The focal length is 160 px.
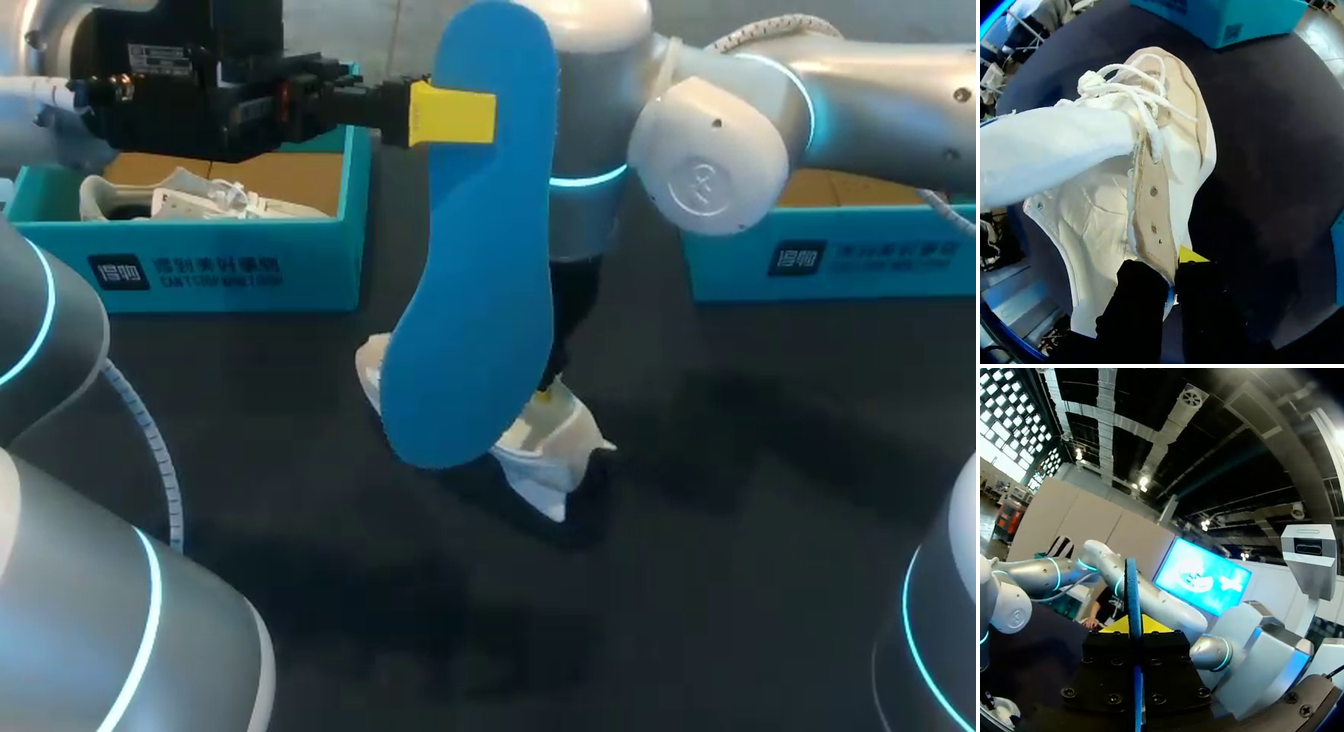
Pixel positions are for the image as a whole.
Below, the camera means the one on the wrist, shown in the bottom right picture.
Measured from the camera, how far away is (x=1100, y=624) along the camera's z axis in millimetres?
1404

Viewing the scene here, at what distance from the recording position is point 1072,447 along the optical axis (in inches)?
234.75

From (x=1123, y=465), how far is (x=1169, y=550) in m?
6.183

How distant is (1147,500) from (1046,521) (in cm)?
637.8

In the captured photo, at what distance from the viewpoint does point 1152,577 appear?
2149 mm

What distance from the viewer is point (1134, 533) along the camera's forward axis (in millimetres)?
2163

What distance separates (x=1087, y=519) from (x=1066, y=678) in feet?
6.771

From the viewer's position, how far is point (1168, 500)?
7657 mm

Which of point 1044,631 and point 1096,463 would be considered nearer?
point 1044,631

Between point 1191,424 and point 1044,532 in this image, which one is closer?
point 1044,532

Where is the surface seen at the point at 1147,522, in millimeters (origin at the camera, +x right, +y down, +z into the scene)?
(-190, -383, 2195)

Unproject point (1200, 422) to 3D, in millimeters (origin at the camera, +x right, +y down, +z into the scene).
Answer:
(1273, -3638, 3474)

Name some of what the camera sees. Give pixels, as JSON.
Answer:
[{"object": "insole", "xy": [1132, 595]}]

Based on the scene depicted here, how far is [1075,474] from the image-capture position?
7.152 meters

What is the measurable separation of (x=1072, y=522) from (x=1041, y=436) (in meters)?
6.610

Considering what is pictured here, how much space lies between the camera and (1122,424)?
3.884 meters

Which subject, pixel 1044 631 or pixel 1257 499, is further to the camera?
pixel 1257 499

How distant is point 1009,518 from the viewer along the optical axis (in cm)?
256.0
